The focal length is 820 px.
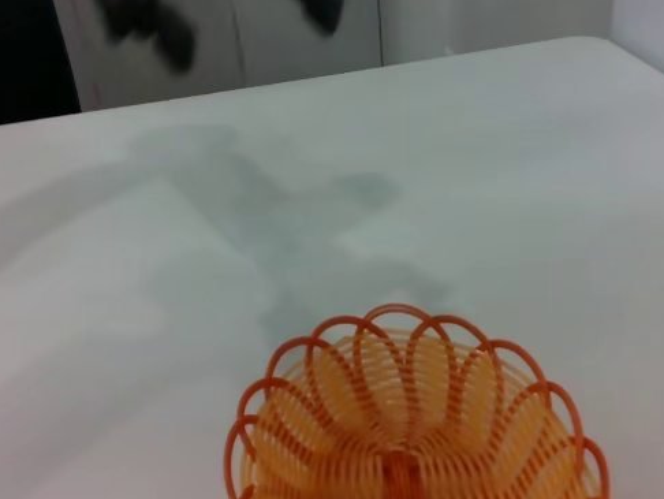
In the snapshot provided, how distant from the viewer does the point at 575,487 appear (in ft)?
1.00

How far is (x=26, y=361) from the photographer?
0.46 metres

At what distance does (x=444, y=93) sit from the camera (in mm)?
732

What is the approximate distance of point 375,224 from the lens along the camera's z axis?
1.817 ft

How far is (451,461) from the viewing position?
1.143ft

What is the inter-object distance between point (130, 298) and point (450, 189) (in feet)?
0.77

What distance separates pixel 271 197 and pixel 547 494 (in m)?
0.33

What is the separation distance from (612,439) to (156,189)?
0.37 metres

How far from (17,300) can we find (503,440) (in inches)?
12.30

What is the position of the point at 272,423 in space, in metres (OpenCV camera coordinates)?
(-0.024, 0.070, 0.337)

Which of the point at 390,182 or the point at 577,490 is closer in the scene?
the point at 577,490

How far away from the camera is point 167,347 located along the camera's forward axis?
0.46m

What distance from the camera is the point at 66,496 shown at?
0.38 meters

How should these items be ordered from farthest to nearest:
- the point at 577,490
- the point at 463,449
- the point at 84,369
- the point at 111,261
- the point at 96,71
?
the point at 96,71
the point at 111,261
the point at 84,369
the point at 463,449
the point at 577,490

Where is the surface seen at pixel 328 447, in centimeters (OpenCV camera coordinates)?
(-0.1, 8.4, 35.2)

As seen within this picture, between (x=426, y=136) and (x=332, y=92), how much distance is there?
0.13 m

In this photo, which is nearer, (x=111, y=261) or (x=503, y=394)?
(x=503, y=394)

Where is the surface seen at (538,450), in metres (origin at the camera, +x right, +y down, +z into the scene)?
(0.082, 0.080, 0.329)

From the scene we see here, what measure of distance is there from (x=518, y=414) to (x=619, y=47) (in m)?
0.57

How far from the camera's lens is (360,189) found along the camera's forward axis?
59.6 centimetres

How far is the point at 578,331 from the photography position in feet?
1.48

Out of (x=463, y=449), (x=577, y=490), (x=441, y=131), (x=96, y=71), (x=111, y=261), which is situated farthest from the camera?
(x=96, y=71)

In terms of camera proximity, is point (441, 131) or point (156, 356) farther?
point (441, 131)
